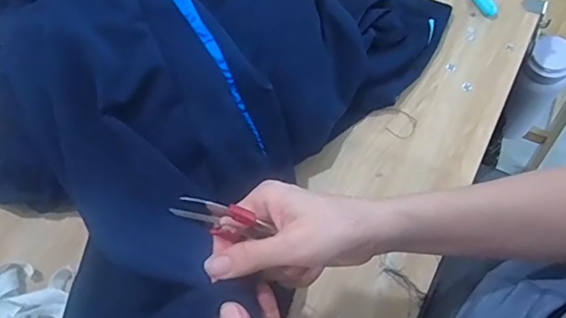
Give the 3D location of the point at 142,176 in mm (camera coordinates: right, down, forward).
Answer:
(-124, 15, 454)

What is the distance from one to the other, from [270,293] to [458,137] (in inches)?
12.51

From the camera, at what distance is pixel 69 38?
451 millimetres

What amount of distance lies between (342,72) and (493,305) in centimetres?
27.5

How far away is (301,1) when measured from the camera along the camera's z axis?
53.3cm

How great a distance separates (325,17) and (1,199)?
408 millimetres

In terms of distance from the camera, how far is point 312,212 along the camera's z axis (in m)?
0.328

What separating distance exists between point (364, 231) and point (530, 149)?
3.575ft

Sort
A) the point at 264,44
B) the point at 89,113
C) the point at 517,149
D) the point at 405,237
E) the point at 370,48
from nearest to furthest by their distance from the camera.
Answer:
1. the point at 405,237
2. the point at 89,113
3. the point at 264,44
4. the point at 370,48
5. the point at 517,149

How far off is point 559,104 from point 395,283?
0.799 meters

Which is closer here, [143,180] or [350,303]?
[143,180]

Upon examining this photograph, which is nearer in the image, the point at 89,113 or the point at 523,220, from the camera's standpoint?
the point at 523,220

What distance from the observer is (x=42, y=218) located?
57.5cm

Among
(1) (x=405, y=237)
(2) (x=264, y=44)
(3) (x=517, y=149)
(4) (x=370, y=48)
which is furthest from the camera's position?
(3) (x=517, y=149)

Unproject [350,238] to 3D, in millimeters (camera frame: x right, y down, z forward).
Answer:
(43, 50, 321)

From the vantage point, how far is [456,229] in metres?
0.347

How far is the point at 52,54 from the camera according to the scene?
45.0 centimetres

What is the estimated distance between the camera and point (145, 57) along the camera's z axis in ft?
1.523

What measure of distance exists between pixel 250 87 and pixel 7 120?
231mm

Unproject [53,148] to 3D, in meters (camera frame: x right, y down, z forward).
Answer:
(-0.202, -0.010, 0.457)

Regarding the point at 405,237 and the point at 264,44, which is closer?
the point at 405,237

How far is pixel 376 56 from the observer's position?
1.839 feet

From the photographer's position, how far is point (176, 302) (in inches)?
12.57
